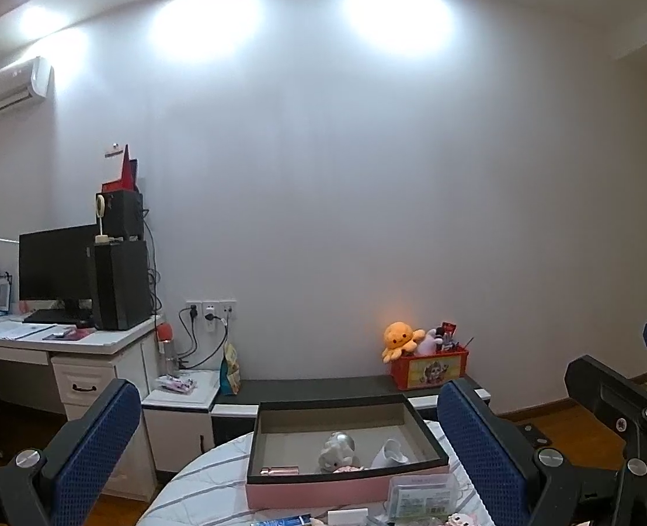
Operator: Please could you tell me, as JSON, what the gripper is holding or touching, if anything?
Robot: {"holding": null, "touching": null}
Operator: Which is closer to the camera if you compare the spot at (x=208, y=387) and the silver figurine near (x=338, y=451)? Use a full sentence.
Robot: Measured from the camera, the closer of the spot at (x=208, y=387) and the silver figurine near (x=338, y=451) is the silver figurine near (x=338, y=451).
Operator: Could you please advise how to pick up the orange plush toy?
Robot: Grip it gently around its soft body and lift slowly so that nothing beside it is knocked over.
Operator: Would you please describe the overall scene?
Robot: This is an indoor room with a large, plain pale wall lit by bright ceiling lights. A desk with a monitor and black tower-like units stands on the left, and an open box with a few items sits on a white-covered surface in front. Behind it, a red container and some plush toys rest on a low dark surface.
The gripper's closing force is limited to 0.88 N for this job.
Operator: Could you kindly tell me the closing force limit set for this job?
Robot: 0.88 N
